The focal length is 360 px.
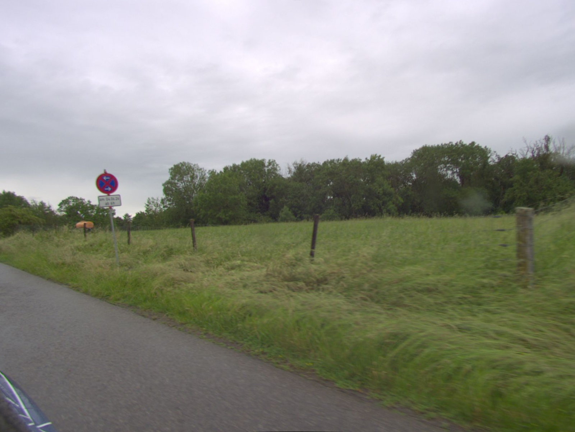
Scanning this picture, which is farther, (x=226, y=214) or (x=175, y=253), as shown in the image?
(x=226, y=214)

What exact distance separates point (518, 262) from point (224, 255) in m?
6.15

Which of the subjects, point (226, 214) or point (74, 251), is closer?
point (74, 251)

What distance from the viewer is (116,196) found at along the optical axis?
34.4 ft

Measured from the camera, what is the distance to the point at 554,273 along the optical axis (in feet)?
15.5

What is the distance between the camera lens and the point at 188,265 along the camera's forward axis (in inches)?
331

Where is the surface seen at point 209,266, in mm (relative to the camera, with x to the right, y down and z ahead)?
(-1912, 1195, 8883)

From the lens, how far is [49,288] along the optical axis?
347 inches

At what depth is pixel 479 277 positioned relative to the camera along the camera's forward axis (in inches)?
196

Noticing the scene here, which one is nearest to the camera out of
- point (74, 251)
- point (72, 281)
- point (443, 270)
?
point (443, 270)

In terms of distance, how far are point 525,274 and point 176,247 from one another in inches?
354

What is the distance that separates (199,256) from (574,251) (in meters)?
7.88

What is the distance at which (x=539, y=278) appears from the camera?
442cm

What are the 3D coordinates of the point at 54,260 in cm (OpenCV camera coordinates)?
(-716, 133, 1130)

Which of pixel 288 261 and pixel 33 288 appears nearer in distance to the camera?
pixel 288 261

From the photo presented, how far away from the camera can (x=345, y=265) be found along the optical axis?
20.5ft

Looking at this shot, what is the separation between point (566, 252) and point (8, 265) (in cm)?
1772

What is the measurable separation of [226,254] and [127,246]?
6.37 m

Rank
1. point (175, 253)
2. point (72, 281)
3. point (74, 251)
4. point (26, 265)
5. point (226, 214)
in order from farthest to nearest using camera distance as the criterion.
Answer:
1. point (226, 214)
2. point (74, 251)
3. point (26, 265)
4. point (175, 253)
5. point (72, 281)

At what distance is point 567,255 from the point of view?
4909 mm

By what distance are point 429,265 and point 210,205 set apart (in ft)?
228

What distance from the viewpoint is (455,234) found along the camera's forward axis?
1025 centimetres

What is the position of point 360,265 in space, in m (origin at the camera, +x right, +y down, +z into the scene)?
(1.20, 0.80, 5.87)
